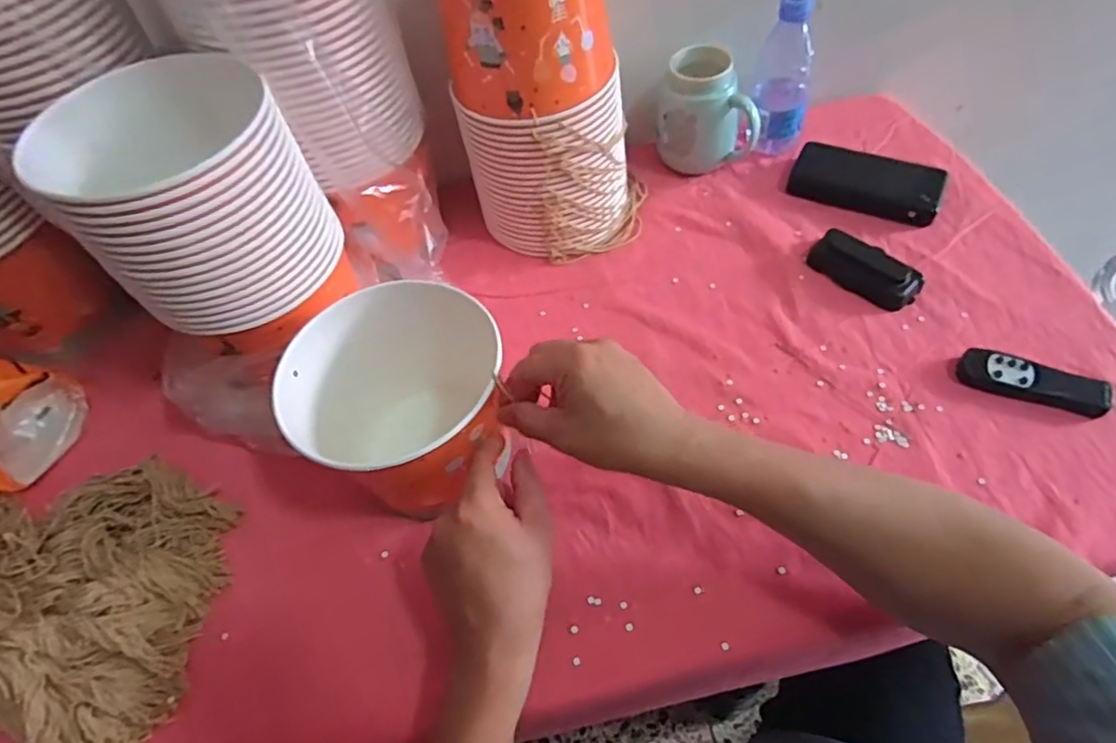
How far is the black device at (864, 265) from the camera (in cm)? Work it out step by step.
Edges: (813, 244), (916, 297)
Physical size parallel to the image plane ~ 11.6 cm
Size in pixels = sqrt((916 - 813)**2 + (297 - 244)**2) = 116 px
Focal length ~ 610 px
Depth = focal length * physical size / size in pixels = 610 * 11.6 / 116 = 61.0 cm
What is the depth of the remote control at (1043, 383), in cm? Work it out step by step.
Edges: (955, 364), (1113, 403)
Physical size parallel to the image plane ~ 14.1 cm
Size in pixels = sqrt((1113 - 955)**2 + (403 - 364)**2) = 163 px
Depth = focal length * physical size / size in pixels = 610 * 14.1 / 163 = 52.8 cm
